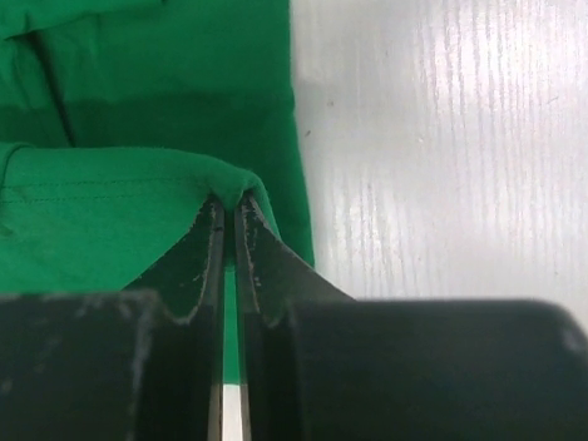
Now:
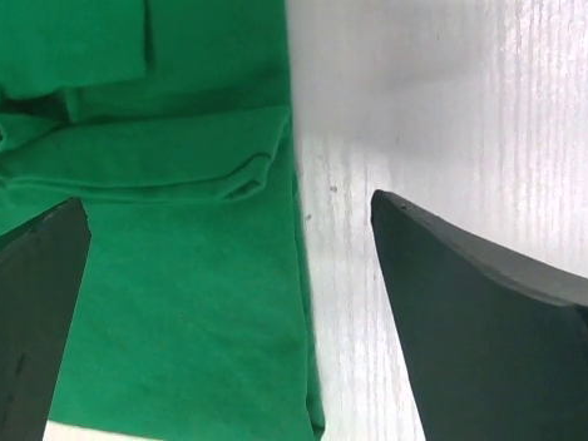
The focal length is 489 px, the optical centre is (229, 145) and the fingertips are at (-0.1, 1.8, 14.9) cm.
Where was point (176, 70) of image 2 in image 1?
[187, 2]
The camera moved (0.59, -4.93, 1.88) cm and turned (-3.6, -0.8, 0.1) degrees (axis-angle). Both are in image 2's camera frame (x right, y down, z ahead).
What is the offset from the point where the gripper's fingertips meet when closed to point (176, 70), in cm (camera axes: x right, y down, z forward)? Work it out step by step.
Match in image 1: (187, 2)
Lens distortion: small
Corrected for the turn = (187, 2) rotated by (3.6, 0.8, -0.1) degrees = (193, -32)
Disparity in y = -32 - 70 = -102 px
Pixels from centre = -32 - 145 = -177 px
Depth = (focal length · move down - pixels from centre · move ahead) / disparity = (489 · (-4.93) - (-177) · 1.88) / (-102) = (-2410.77 - (-332.76)) / (-102) = -2078.01 / (-102) = 20.4 cm
Right of the camera = (x - centre x) · depth / focal length = (176 - 229) · 20.4 / 489 = -2.2 cm
Down from the camera = (y - centre y) · depth / focal length = (70 - 145) · 20.4 / 489 = -3.1 cm
Offset = (right, down, depth) - fingertips = (-2.2, -3.1, 20.4) - (-0.1, 1.8, 14.9) = (-2.1, -4.9, 5.5) cm
Would closing now pinch that exact spot? no
